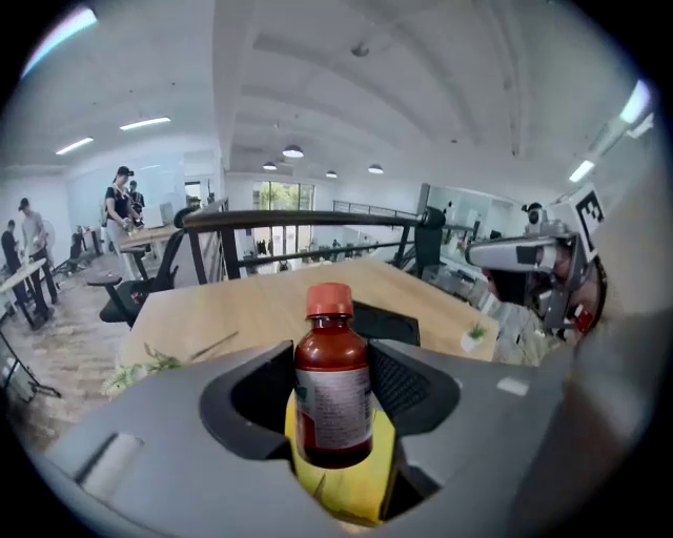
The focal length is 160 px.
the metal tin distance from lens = metal tin not found
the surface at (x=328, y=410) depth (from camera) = 0.071 m
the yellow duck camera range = not visible
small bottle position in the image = (x=332, y=390)
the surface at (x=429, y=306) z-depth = 0.578 m
